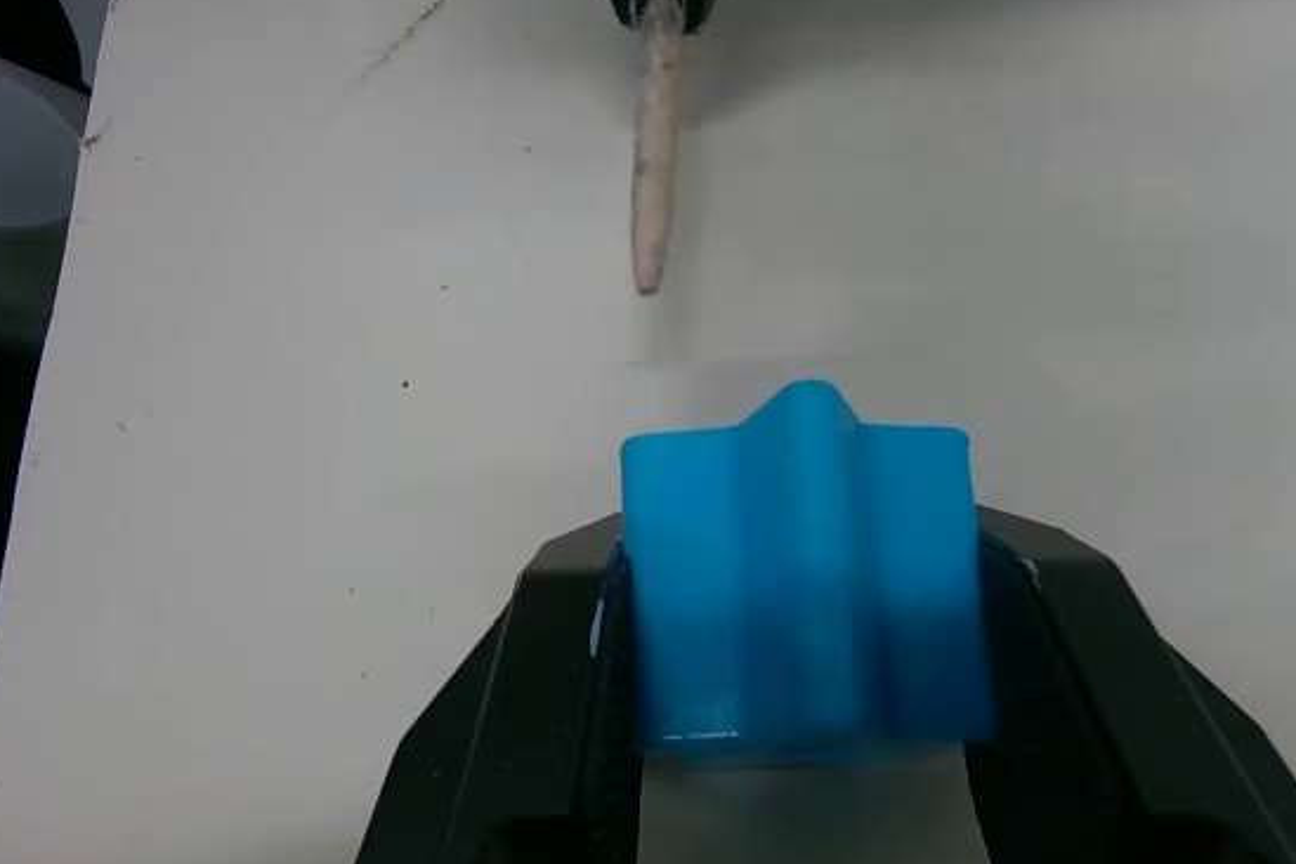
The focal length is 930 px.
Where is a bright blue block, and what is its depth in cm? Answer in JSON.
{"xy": [803, 588], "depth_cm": 7.3}
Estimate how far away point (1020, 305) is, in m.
0.117
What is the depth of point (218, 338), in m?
0.114
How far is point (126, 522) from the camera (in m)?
0.104
